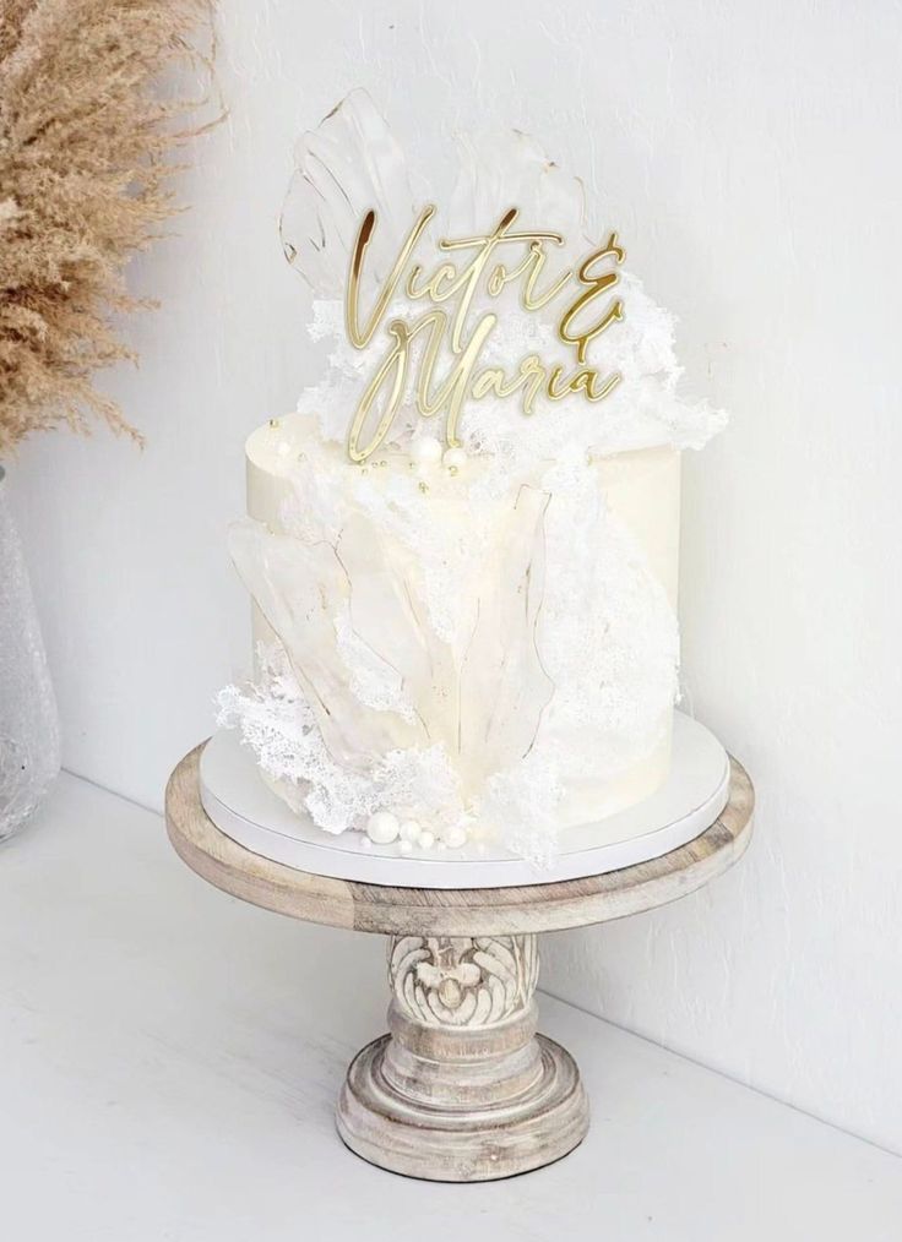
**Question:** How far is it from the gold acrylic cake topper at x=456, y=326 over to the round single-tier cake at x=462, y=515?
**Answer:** 0.3 ft

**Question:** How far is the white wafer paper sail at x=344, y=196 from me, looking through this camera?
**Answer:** 4.2 ft

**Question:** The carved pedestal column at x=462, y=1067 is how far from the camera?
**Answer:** 4.3 ft

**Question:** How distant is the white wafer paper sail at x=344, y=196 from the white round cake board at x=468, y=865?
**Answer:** 1.1 ft

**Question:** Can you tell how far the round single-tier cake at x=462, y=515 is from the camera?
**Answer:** 3.9 ft

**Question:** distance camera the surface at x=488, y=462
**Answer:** 4.0 ft

